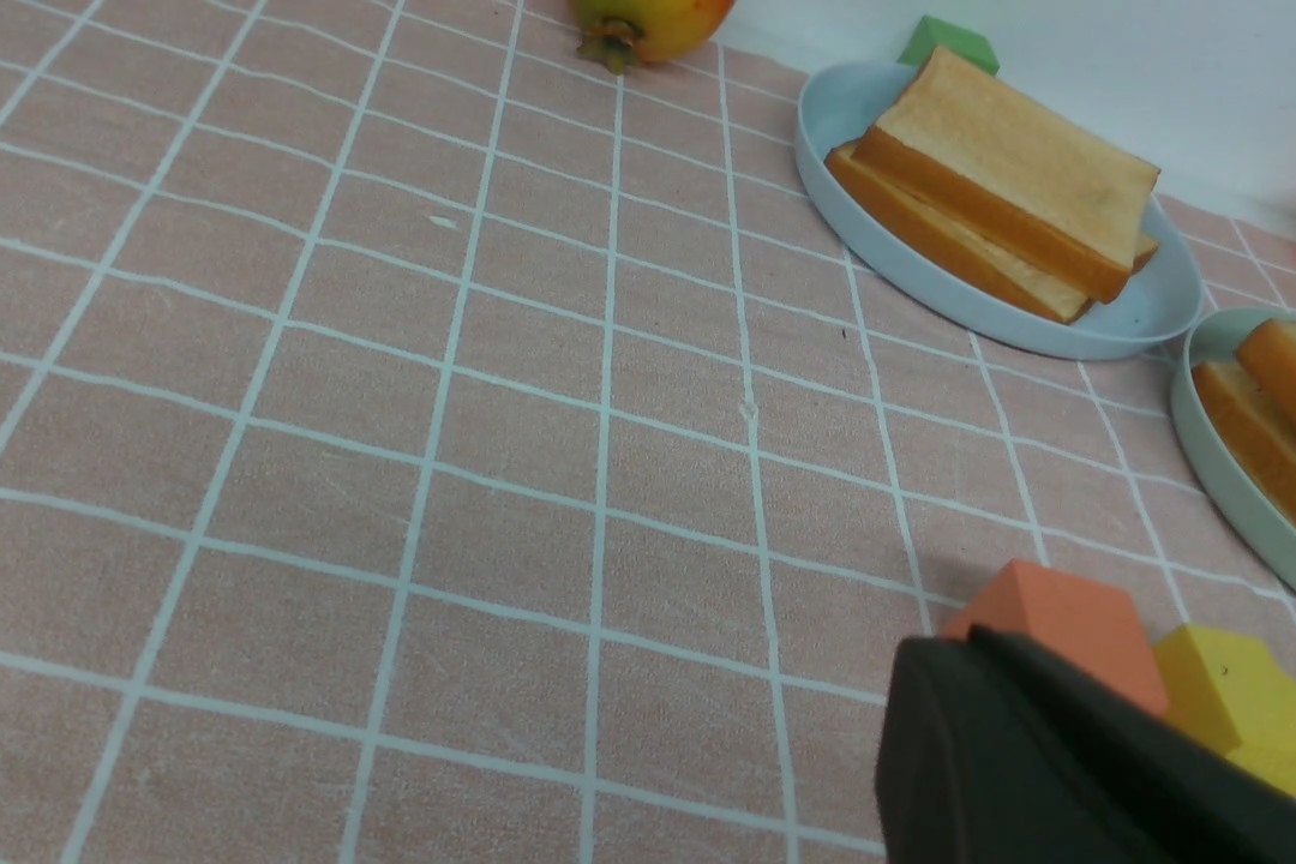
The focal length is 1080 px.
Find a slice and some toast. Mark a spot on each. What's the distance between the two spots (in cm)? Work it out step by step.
Slice: pixel (917, 223), depth ≈ 41.2 cm
Toast: pixel (965, 145), depth ≈ 42.0 cm
Gap across the image ≈ 3.8 cm
Depth gap = 42.0 - 41.2 = 0.8 cm
Distance = √(gap across the image² + depth gap²) = √(3.8² + 0.8²) = 3.9 cm
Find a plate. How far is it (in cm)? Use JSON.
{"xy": [1152, 313], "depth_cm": 44.8}
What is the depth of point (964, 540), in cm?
31.7
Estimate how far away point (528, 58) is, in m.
0.44
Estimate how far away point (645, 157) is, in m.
0.41
